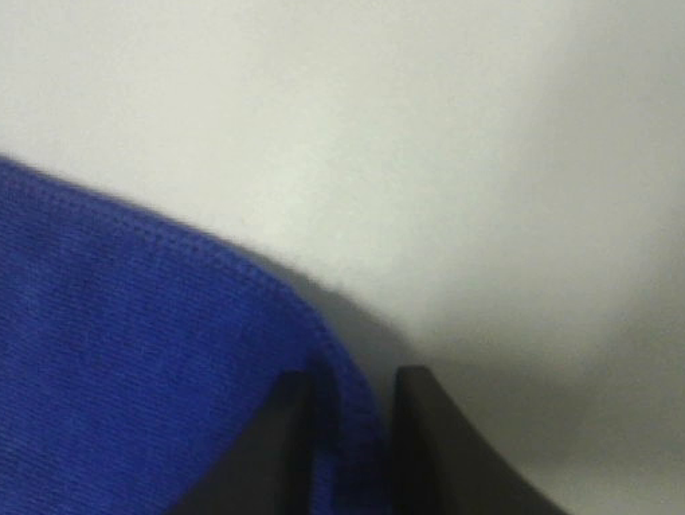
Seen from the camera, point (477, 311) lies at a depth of 12 cm.
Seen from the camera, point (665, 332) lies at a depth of 11 cm.
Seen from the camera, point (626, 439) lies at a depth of 12 cm.
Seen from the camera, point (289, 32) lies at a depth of 12 cm.
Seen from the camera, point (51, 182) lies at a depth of 14 cm.
